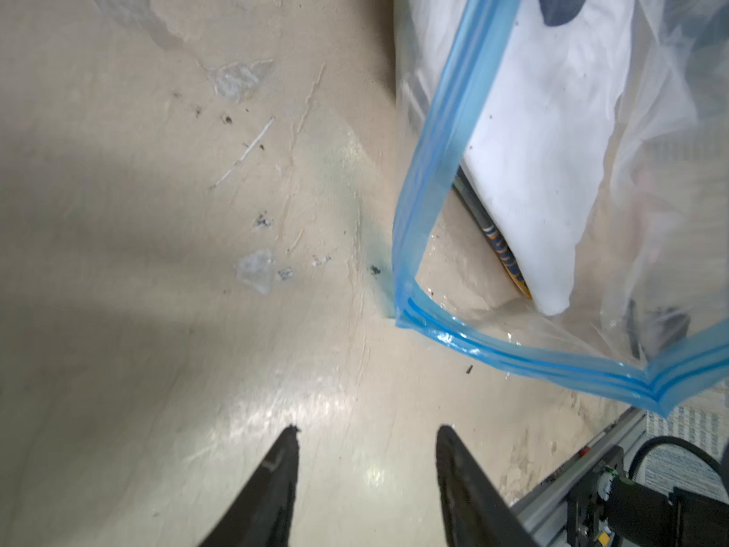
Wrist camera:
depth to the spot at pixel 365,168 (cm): 16.4
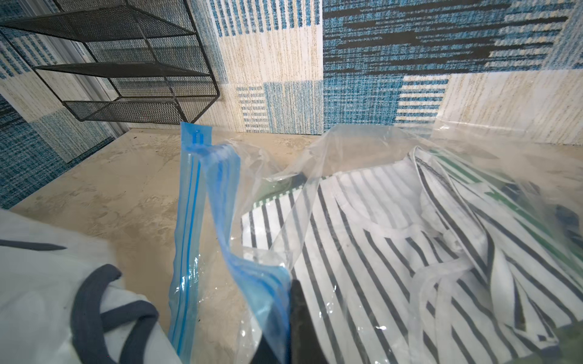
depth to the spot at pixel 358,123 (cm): 43.7
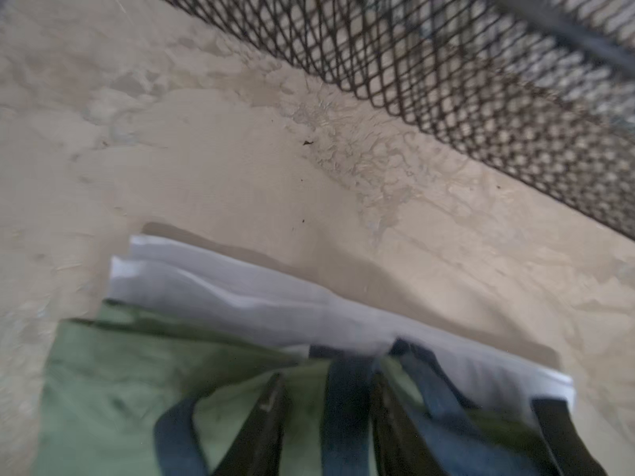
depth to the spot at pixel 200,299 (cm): 13.5
